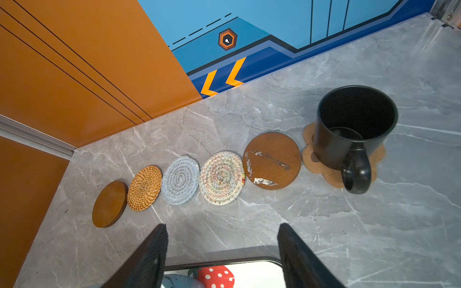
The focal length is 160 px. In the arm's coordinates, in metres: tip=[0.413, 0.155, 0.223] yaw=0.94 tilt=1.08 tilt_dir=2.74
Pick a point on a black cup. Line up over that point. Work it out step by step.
Black cup: at (349, 132)
Spot straight below the gripper: (274, 241)
Error right in the picture ~ 0.153 m
Error up in the picture ~ 0.148 m
Picture right, in the arm's axes = (cos(yaw), sin(yaw)) = (cos(0.94), sin(0.94)) = (0.590, 0.808)
Picture up, in the arm's axes = (-sin(yaw), cos(yaw)) = (-0.808, 0.590)
Move = error right * picture right + error up * picture up = 0.153 * (0.590, 0.808) + 0.148 * (-0.808, 0.590) = (-0.029, 0.211) m
Target = tip + move = (0.413, 0.155) + (-0.029, 0.211) = (0.384, 0.366) m
Length of the move = sqrt((-0.029)**2 + 0.211**2) = 0.213 m
Lined up already (within 0.02 m)? 0.213 >= 0.02, so no
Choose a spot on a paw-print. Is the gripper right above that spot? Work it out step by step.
Paw-print: at (314, 159)
Spot straight below the gripper: (274, 241)
Error right in the picture ~ 0.089 m
Error up in the picture ~ 0.114 m
Picture right, in the arm's axes = (cos(yaw), sin(yaw)) = (cos(0.94), sin(0.94)) = (0.590, 0.808)
Picture up, in the arm's axes = (-sin(yaw), cos(yaw)) = (-0.808, 0.590)
Move = error right * picture right + error up * picture up = 0.089 * (0.590, 0.808) + 0.114 * (-0.808, 0.590) = (-0.040, 0.139) m
Target = tip + move = (0.413, 0.155) + (-0.040, 0.139) = (0.373, 0.294) m
Length of the move = sqrt((-0.040)**2 + 0.139**2) = 0.145 m
Lined up (within 0.02 m)? 0.145 >= 0.02, so no
